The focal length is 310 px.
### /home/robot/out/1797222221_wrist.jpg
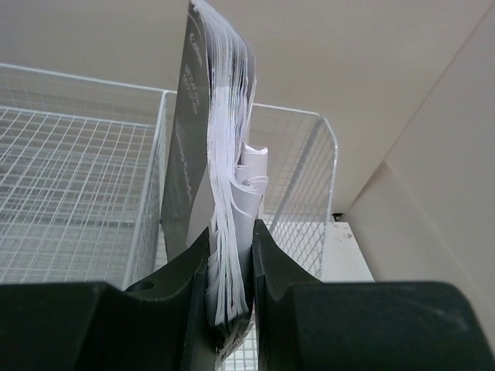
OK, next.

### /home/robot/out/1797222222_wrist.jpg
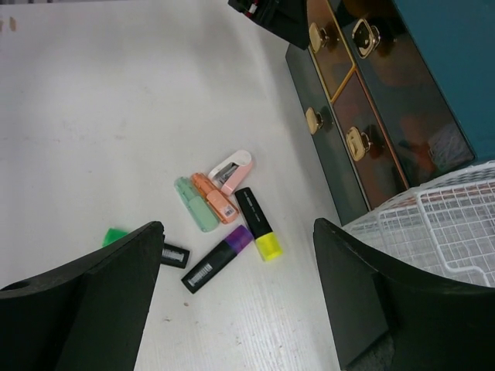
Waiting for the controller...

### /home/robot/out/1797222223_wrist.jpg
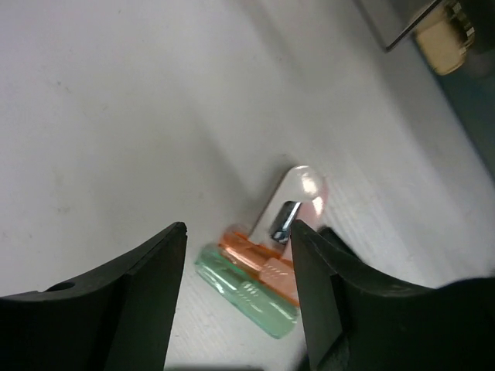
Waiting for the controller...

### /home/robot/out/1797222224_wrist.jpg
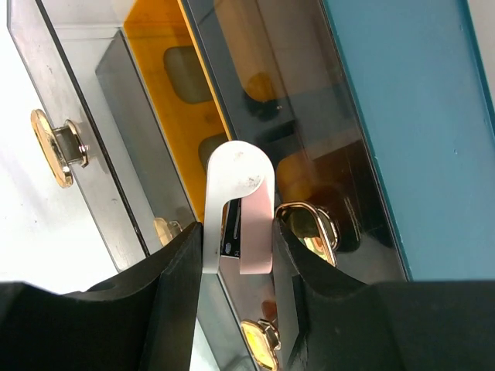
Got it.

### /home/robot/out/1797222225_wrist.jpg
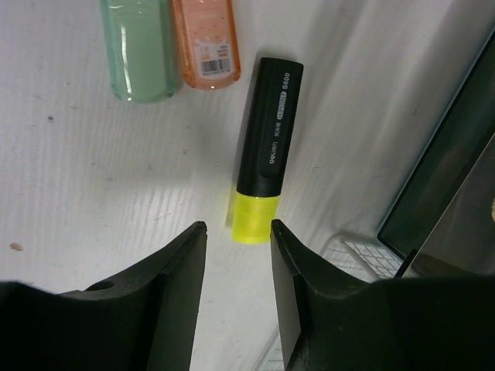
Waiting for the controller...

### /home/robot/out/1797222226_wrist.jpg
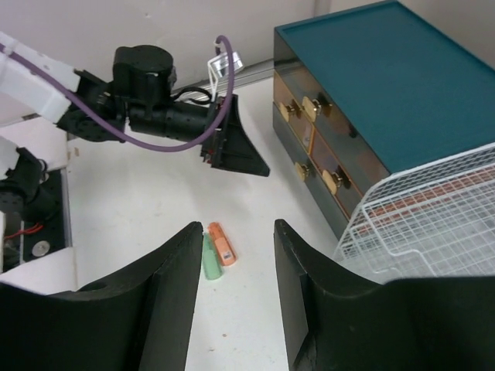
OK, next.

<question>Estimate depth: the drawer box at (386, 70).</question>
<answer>426 mm.</answer>
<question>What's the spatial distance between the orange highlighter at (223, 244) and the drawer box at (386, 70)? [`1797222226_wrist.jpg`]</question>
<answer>368 mm.</answer>
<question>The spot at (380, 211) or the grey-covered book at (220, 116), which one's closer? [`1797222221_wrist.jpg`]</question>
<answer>The grey-covered book at (220, 116).</answer>
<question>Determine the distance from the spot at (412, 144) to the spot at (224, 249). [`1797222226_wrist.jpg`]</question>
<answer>325 mm.</answer>
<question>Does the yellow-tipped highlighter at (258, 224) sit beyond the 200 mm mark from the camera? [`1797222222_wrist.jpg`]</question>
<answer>Yes.</answer>
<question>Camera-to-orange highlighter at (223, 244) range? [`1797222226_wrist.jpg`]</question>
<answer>523 mm.</answer>
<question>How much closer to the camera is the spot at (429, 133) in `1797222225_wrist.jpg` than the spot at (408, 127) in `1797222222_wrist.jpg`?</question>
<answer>69 mm.</answer>
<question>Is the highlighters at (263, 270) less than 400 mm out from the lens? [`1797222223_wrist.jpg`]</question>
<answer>Yes.</answer>
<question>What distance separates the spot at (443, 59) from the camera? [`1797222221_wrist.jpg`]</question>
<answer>393 mm.</answer>
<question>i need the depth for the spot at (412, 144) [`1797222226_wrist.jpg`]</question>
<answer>346 mm.</answer>
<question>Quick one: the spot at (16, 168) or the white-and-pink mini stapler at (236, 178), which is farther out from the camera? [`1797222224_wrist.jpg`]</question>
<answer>The spot at (16, 168).</answer>
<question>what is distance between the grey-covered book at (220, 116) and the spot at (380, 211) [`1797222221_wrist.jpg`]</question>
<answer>467 mm.</answer>
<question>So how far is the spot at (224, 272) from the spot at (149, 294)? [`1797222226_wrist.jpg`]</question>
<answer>455 mm.</answer>
